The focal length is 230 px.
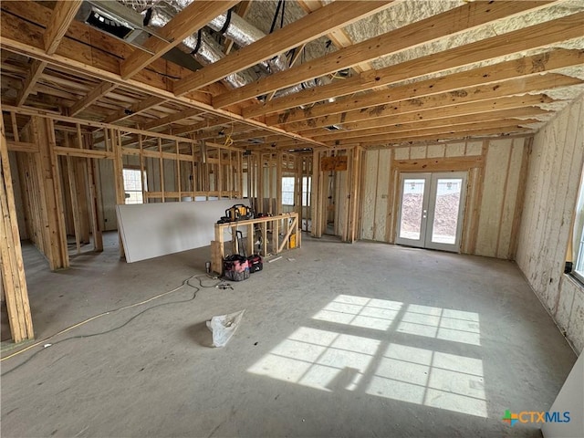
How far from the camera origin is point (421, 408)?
1.72 meters

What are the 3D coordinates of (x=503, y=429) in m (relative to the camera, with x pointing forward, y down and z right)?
(1.59, 1.44, 1.44)

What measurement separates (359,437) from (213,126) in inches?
196

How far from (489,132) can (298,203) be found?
5.60m

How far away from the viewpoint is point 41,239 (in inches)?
197

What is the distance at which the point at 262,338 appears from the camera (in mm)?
2467

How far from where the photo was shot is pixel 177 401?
5.69 ft

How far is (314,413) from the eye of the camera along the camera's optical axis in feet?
5.46

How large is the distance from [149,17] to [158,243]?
14.5 feet

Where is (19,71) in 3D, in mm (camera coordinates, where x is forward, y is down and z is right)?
(2984, -1887, -3488)

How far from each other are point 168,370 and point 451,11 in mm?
3703

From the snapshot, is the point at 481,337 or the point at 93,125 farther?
the point at 93,125

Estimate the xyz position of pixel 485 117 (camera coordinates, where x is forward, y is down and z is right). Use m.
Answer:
(3.93, -1.71, 3.27)

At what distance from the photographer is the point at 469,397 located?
182 centimetres

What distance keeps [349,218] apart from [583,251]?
15.5ft

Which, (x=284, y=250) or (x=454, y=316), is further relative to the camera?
(x=284, y=250)

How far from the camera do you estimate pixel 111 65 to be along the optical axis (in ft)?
8.50

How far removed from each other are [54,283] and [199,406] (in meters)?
3.80

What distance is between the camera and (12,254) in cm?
228

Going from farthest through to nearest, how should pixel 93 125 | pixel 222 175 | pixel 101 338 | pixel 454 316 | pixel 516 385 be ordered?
pixel 222 175
pixel 93 125
pixel 454 316
pixel 101 338
pixel 516 385

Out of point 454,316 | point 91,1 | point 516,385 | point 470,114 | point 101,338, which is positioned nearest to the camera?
point 91,1

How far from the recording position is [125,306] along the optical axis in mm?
3094

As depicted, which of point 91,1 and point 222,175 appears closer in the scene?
point 91,1
